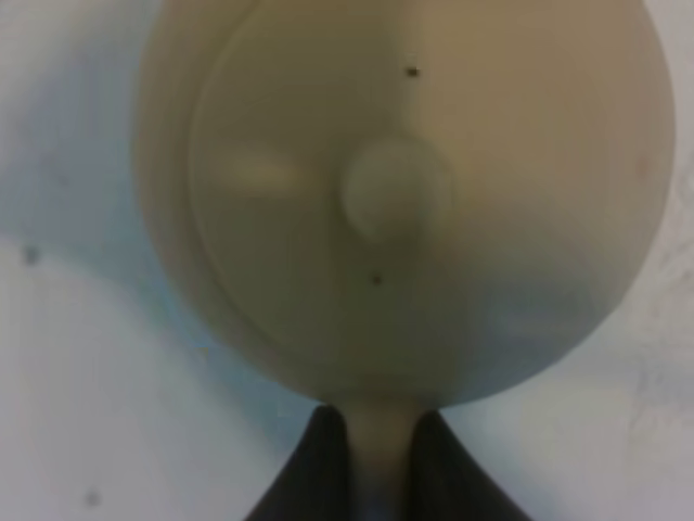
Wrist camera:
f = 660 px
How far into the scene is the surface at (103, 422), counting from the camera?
22.9 cm
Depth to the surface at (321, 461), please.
9.8 cm
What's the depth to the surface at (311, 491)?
9.1 cm
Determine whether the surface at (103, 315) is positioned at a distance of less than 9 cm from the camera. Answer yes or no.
No
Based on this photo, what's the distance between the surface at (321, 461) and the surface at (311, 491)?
0.8 cm
